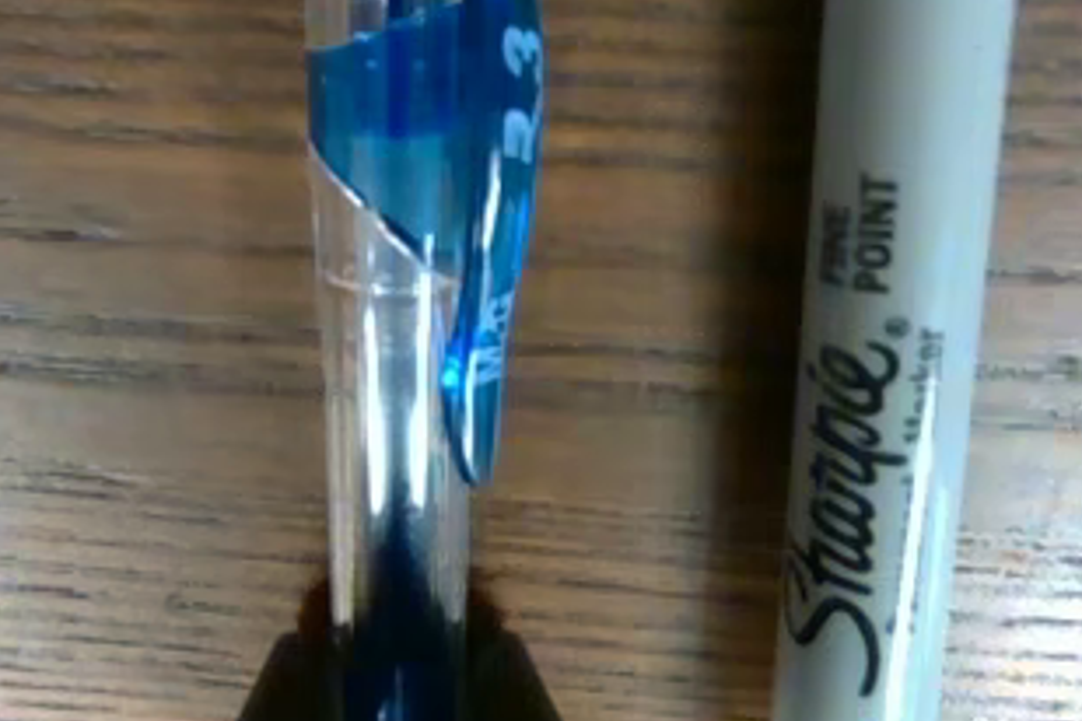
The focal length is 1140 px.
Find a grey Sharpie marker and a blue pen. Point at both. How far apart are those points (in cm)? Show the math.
Grey Sharpie marker: at (908, 253), depth: about 7.3 cm
Blue pen: at (418, 180), depth: about 7.7 cm
Offset in the image plane: about 3.2 cm
Depth offset = 7.7 - 7.3 = 0.4 cm
Straight-line distance = sqrt(offset in the image plane^2 + depth offset^2) = sqrt(3.2^2 + 0.4^2) = 3.2 cm
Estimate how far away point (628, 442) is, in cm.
8.9
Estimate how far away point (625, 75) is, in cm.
7.9
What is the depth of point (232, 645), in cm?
9.8
